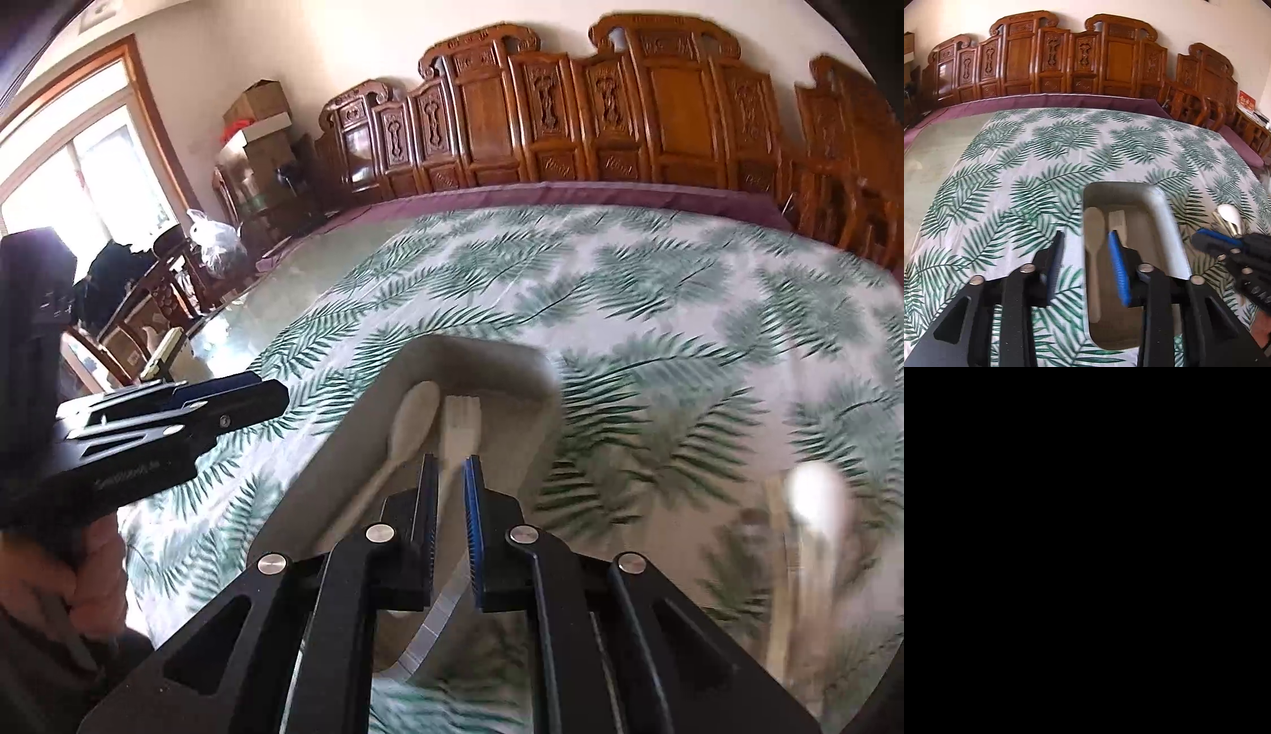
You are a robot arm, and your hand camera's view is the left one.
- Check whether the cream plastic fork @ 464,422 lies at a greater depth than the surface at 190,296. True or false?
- false
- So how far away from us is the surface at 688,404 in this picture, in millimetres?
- around 206 mm
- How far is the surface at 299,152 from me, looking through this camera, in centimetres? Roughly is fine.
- around 156 cm
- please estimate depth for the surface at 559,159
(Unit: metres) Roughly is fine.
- around 0.98 m
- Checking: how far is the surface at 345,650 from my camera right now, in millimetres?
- around 42 mm
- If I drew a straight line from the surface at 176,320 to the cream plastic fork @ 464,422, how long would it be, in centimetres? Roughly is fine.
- around 124 cm
